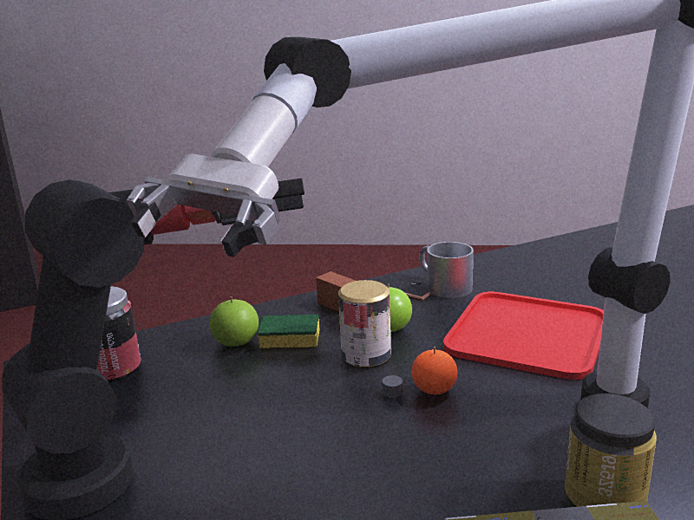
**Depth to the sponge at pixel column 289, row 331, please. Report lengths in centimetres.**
104.8

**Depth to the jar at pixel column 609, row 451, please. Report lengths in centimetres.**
64.9

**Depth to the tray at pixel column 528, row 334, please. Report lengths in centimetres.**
105.7

